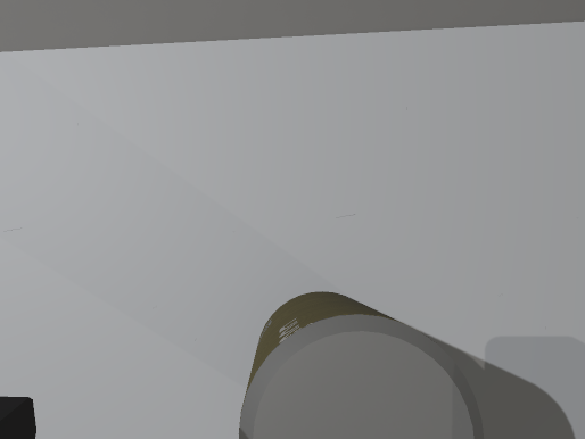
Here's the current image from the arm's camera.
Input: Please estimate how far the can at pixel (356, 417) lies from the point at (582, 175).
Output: About 20.2 centimetres
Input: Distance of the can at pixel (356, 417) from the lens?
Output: About 13.4 centimetres
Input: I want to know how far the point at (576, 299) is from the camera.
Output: About 26.1 centimetres
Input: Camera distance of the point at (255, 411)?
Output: About 13.4 centimetres
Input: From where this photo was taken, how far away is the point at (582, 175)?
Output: About 26.7 centimetres
